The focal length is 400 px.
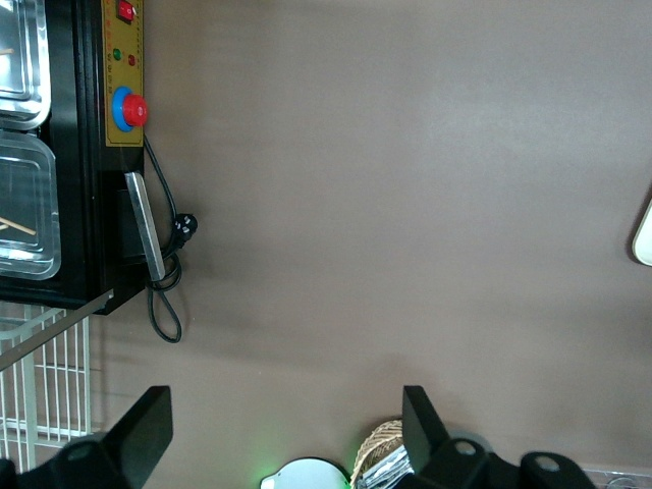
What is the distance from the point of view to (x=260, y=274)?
2.034 ft

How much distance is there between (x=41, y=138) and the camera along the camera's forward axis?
45.0 centimetres

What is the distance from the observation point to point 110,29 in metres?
0.457

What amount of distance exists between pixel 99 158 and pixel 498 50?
20.71 inches

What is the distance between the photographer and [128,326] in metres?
0.660

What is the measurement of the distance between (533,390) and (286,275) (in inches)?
17.54

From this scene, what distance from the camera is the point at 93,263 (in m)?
0.481

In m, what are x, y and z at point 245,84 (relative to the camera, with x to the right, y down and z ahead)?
(-0.117, -0.231, 0.548)

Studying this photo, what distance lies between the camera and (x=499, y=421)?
66.1cm

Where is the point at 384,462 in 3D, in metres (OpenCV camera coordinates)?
(0.090, 0.342, 0.633)

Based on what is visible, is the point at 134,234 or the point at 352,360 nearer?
the point at 134,234

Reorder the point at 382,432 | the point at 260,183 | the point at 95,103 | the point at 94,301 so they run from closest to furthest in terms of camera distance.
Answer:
the point at 95,103
the point at 94,301
the point at 260,183
the point at 382,432

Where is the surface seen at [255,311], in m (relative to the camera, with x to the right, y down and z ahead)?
(-0.119, 0.099, 0.638)

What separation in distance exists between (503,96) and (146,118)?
0.492 metres

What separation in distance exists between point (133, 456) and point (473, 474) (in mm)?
88

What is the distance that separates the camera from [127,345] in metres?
0.668

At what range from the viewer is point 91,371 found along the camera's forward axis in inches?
26.89

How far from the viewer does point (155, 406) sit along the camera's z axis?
0.393 ft

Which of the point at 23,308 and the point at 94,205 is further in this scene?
the point at 23,308

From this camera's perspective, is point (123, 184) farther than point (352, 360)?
No

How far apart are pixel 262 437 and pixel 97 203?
47.3 cm

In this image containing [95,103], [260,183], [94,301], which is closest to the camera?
[95,103]

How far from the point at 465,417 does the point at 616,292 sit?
0.308 m
